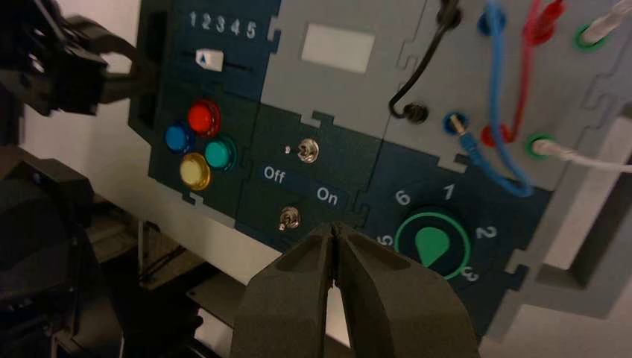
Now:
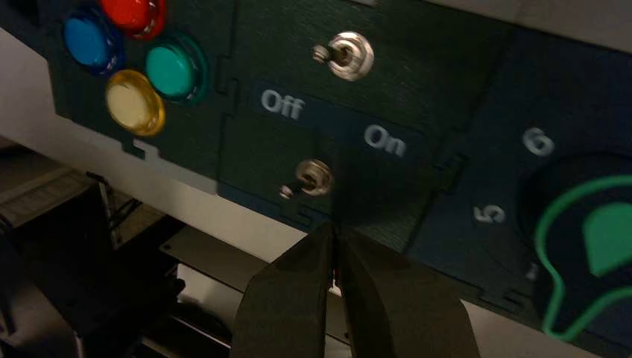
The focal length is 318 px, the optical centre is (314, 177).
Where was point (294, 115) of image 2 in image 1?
[280, 181]
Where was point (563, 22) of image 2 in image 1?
[402, 139]
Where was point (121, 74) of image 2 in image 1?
[190, 154]
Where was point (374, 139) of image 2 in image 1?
[322, 195]
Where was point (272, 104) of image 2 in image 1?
[269, 174]
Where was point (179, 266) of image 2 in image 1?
[200, 310]
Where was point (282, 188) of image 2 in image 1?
[273, 223]
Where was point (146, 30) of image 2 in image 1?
[208, 133]
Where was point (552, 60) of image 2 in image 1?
[401, 156]
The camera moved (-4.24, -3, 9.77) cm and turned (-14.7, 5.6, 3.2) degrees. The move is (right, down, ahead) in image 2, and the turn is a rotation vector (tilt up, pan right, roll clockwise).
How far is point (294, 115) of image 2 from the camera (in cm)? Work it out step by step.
Match in image 1: (280, 181)
Lens distortion: small
Corrected for the turn = (280, 181) rotated by (14.7, -5.6, -3.2) degrees = (244, 100)
Disparity in x = 244 - 294 = -50 px
Pixels from centre = 244 - 314 = -70 px
Depth = (focal length × move right - pixels from centre × move ahead) / disparity = (318 × (-4.24) - (-70) × 9.77) / (-50) = (-1348.32 - (-683.9)) / (-50) = -664.42 / (-50) = 13.3 cm
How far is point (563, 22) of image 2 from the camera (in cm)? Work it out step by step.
Match in image 1: (402, 139)
Lens distortion: small
Corrected for the turn = (402, 139) rotated by (14.7, -5.6, -3.2) degrees = (369, 49)
Disparity in x = 369 - 563 = -194 px
Pixels from centre = 369 - 314 = 55 px
Depth = (focal length × move right - pixels from centre × move ahead) / disparity = (318 × (-4.24) - 55 × 9.77) / (-194) = (-1348.32 - 537.35) / (-194) = -1885.67 / (-194) = 9.7 cm
